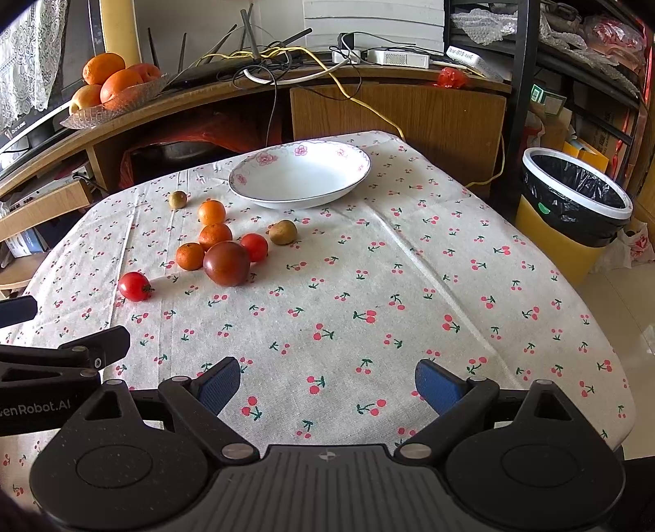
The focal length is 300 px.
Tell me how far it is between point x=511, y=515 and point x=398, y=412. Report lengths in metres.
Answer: 0.143 metres
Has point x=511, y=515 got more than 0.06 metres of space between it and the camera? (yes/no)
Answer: no
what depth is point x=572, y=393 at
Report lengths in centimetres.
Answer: 15.5 centimetres
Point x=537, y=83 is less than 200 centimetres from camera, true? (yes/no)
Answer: yes
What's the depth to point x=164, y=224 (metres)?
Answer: 0.337 metres
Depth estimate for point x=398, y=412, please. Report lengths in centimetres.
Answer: 16.9 centimetres
